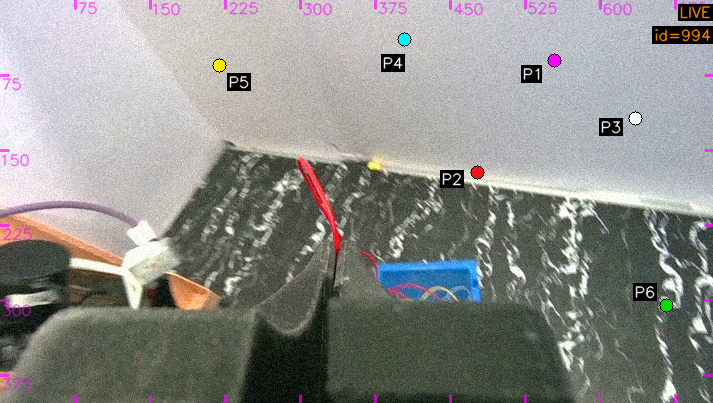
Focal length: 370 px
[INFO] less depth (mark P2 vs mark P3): Mark P3.
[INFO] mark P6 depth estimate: 54 centimeters.
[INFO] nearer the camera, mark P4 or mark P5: Mark P4.
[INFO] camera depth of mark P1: 52 centimeters.
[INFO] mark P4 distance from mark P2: 31 centimeters.
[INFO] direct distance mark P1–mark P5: 65 centimeters.
